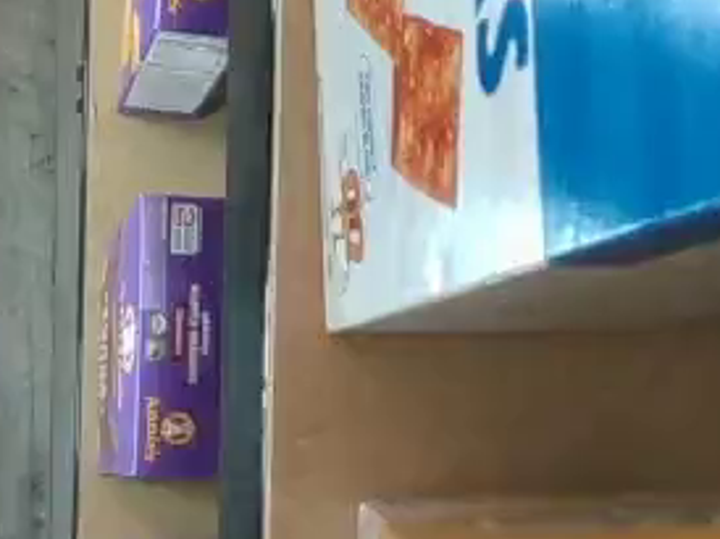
Operator: Find the difference in distance from the camera, the point at 17,53 versus the point at 208,343. Use cm. Reply in plain English.
Robot: In this image, the point at 17,53 is behind the point at 208,343 by roughly 27.3cm.
Operator: Tell me if the point at 518,337 is nearer to the camera than 80cm. Yes or no?
Robot: yes
Operator: Between the point at 64,322 and the point at 618,340, what's closest to the camera? Reply in plain English.
Robot: From the camera's viewpoint, the closer of the point at 64,322 and the point at 618,340 is the point at 618,340.
Operator: Tell me the distance from the camera to the point at 140,164. Use cm. Reply in plain English.
Robot: The distance between the lens and the point at 140,164 is 98.4cm.
